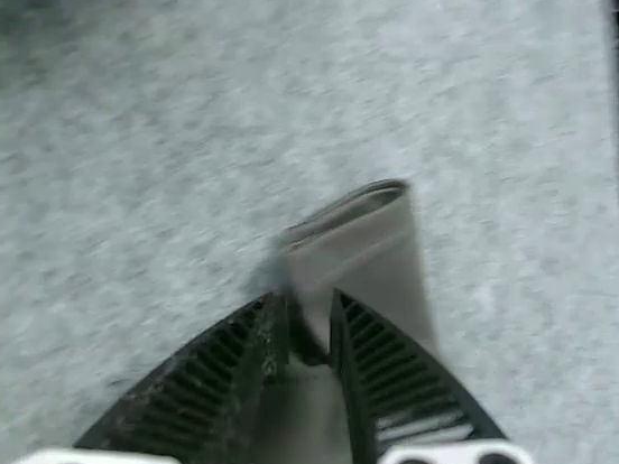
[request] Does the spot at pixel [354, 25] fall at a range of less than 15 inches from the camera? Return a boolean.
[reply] true
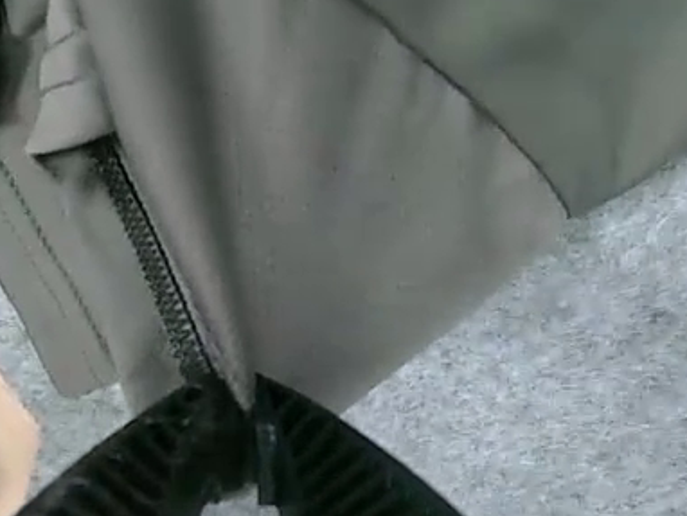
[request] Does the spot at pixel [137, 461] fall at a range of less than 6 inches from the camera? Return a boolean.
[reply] true
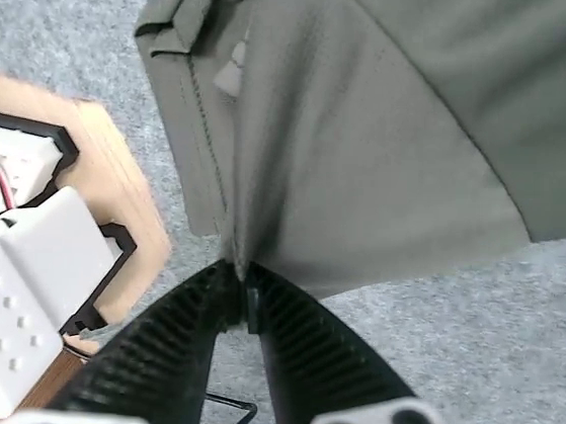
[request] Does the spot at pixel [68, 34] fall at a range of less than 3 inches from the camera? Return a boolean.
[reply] false
